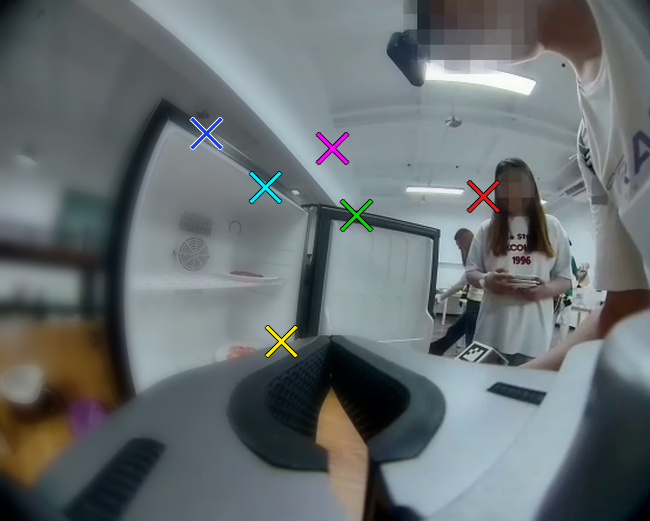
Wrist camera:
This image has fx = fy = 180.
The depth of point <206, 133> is 7.2 in.
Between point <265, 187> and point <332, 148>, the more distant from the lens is point <332, 148>.
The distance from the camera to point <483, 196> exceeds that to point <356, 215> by 124.0 in.
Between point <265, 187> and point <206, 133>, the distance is 5.7 in.
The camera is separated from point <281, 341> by 18.7 in.
